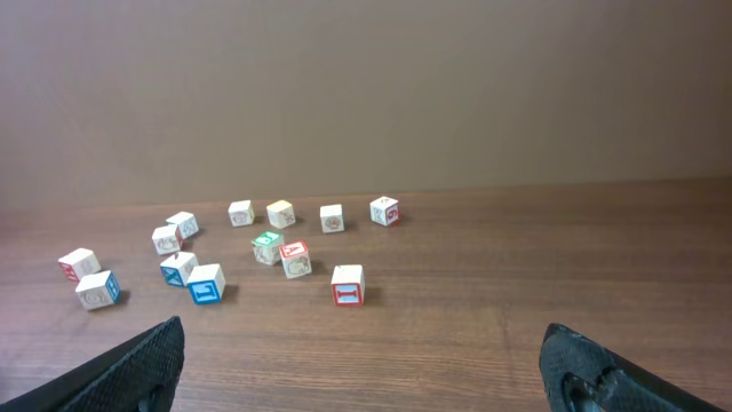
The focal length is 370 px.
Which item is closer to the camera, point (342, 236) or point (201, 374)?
point (201, 374)

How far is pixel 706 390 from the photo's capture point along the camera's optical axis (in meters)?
0.26

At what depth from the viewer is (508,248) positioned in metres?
0.45

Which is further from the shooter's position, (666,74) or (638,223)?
(666,74)

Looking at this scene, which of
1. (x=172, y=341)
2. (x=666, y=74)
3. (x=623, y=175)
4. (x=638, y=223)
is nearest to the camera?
(x=172, y=341)

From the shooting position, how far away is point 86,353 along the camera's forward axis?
0.36 meters

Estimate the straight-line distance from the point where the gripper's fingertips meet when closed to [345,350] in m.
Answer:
0.25

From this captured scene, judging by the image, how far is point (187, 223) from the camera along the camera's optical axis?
1.828ft

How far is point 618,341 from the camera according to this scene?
307mm

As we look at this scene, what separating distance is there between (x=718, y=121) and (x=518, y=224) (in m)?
0.34

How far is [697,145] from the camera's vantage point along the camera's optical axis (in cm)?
54.4

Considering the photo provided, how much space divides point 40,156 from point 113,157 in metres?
0.15

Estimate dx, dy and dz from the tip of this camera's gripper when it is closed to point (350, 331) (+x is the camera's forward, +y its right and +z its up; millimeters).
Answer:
(256, -11, -85)

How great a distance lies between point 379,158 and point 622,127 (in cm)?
36.7

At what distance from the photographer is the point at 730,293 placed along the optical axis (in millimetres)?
342

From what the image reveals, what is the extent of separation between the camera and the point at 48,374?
0.34 m

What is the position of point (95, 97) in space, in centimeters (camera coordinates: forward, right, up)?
(61.9, -45.0, 18.0)

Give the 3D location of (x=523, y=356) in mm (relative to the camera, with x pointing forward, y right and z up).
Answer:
(304, 132, -125)

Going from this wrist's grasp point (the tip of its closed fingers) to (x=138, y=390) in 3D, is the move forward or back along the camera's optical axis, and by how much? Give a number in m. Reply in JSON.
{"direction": "back", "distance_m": 0.018}

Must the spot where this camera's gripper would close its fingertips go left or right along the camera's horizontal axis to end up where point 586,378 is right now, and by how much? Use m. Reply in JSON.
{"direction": "right", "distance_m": 0.046}

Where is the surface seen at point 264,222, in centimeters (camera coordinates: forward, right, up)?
(57.9, -15.2, -2.8)

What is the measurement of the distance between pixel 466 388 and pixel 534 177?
412 millimetres

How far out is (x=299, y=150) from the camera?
620 millimetres

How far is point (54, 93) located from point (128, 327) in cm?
48.5

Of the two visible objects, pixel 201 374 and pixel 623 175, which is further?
pixel 623 175

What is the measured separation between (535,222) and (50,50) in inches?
30.98

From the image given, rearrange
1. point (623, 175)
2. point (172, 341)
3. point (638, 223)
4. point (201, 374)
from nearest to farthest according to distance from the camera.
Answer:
point (172, 341)
point (201, 374)
point (638, 223)
point (623, 175)
